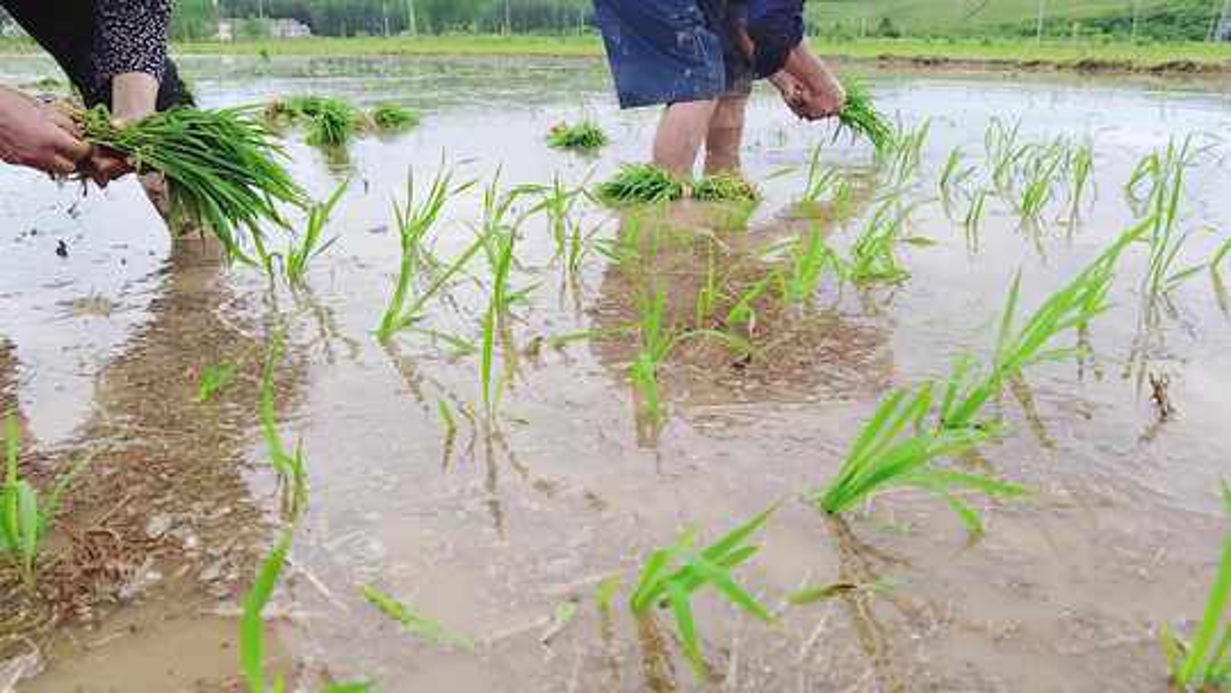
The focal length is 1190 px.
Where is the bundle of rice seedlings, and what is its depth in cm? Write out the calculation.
Position in the image: (208, 167)
Opposite edges: (80, 112), (304, 206)
Span in pixels = sqrt((304 - 80)**2 + (206 - 112)**2) = 243 px
Actual span ~ 25.0 cm
Depth = focal length * actual span / span in pixels = 1190 * 25.0 / 243 = 122.4 cm
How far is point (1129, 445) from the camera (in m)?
0.902
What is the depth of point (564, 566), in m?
0.800
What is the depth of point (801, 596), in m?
0.768
